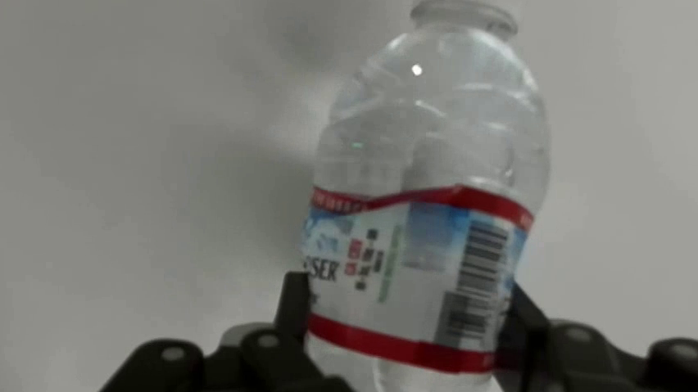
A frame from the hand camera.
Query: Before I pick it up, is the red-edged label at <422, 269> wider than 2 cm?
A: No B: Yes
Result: B
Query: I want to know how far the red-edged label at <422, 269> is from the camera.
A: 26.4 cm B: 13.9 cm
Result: B
